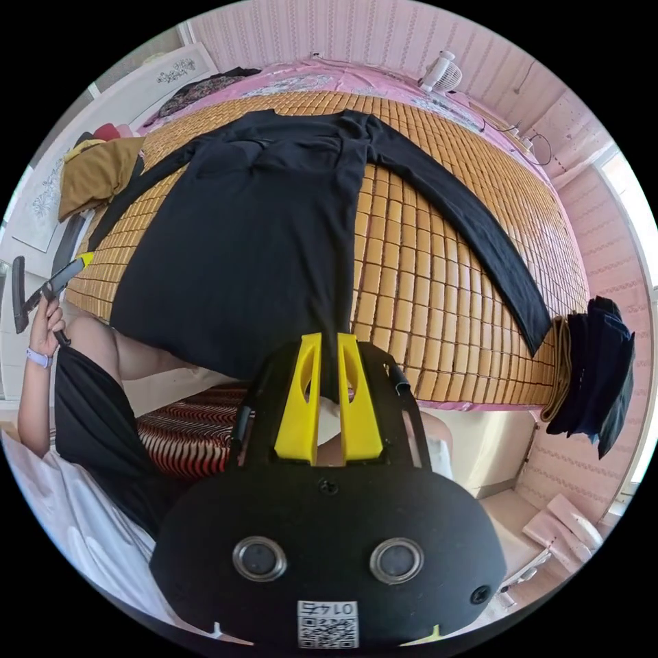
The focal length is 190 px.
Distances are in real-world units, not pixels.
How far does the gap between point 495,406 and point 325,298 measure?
0.30 metres

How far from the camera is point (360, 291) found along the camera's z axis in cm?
22.0

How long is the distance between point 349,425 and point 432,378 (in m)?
0.19

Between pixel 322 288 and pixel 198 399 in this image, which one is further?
pixel 198 399

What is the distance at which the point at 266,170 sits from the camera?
218 mm

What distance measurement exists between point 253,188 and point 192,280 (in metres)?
0.16

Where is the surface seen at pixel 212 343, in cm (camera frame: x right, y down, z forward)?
(-14.4, 0.9, 20.8)

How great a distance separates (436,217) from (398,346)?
207mm

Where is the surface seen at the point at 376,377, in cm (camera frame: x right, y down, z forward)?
(2.1, 1.9, 8.5)

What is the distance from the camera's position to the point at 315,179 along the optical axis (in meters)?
0.22

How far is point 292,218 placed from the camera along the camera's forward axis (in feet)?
0.71

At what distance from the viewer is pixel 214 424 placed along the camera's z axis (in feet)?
0.95

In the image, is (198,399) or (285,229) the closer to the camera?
(285,229)

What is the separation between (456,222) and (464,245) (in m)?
0.04

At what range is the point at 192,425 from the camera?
270 millimetres

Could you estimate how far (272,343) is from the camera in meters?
0.21

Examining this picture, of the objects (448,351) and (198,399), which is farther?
(198,399)

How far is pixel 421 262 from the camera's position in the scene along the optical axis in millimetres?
224

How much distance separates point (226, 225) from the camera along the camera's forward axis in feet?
0.70

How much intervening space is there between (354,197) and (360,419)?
0.27 m

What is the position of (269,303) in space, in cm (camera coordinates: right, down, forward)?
(-7.0, -3.7, 21.2)
